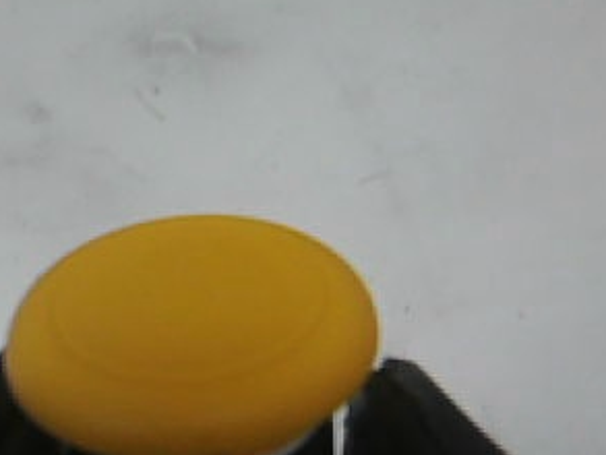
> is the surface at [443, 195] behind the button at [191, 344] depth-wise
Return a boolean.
true
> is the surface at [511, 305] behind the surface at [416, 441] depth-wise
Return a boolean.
true
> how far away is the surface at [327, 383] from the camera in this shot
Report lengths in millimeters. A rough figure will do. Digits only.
104
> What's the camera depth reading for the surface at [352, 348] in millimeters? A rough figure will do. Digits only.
107
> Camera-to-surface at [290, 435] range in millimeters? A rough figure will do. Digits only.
102
